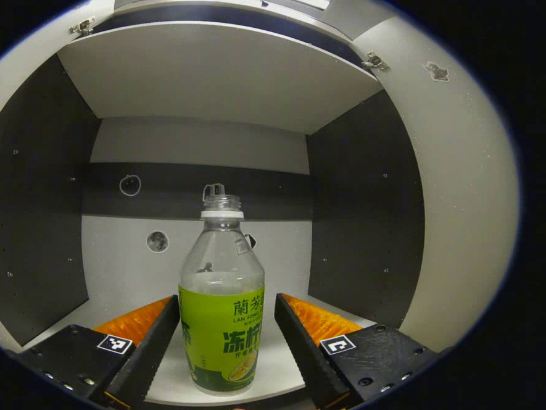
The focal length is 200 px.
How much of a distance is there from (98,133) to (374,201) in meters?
0.519

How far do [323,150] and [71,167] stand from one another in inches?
18.62

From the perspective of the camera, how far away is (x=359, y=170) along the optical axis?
1.017ft

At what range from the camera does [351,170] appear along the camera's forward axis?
329 mm

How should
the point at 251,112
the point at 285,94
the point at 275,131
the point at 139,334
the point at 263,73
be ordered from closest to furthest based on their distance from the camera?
the point at 139,334 → the point at 263,73 → the point at 285,94 → the point at 251,112 → the point at 275,131

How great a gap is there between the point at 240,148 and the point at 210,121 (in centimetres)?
9.1

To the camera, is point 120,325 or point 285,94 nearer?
point 120,325

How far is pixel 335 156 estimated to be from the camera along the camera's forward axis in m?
0.367

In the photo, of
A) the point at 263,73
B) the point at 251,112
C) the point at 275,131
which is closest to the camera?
the point at 263,73

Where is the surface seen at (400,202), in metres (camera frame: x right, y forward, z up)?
(0.178, 0.234, 0.006)

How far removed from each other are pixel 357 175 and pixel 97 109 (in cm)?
49.3

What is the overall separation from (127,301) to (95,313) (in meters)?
0.077

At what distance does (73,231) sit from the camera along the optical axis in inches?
7.94

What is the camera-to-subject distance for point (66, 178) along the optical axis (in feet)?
0.572

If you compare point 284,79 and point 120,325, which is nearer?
point 120,325

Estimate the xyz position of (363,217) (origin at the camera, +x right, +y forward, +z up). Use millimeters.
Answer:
(150, 302, -20)

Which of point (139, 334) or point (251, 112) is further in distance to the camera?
point (251, 112)

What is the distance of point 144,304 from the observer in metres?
0.270

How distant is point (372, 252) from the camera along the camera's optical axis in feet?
0.908

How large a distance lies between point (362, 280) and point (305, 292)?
17.9 centimetres

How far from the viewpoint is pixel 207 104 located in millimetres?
301

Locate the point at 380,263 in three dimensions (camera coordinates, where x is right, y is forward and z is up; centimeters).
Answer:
(16.8, 25.8, -9.6)

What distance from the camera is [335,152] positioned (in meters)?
0.366
